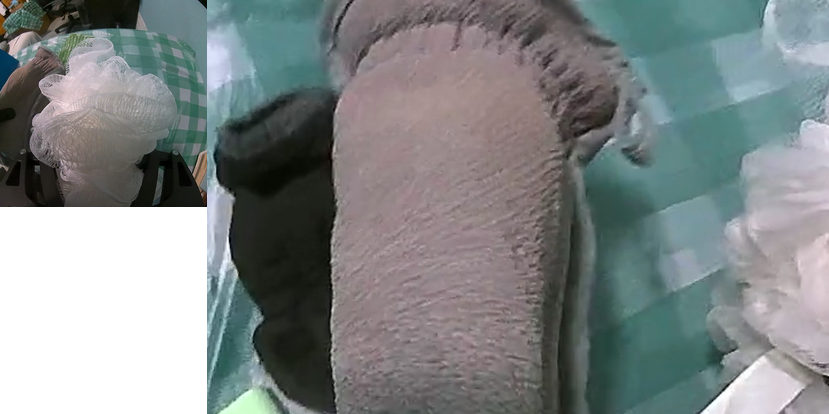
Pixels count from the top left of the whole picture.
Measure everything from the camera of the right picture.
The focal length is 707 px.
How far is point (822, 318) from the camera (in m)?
0.156
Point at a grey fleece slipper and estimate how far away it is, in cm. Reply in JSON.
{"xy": [450, 307], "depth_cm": 10.8}
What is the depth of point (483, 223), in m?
0.117
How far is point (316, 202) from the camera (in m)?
0.188
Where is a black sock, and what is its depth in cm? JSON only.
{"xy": [284, 239], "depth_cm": 19.1}
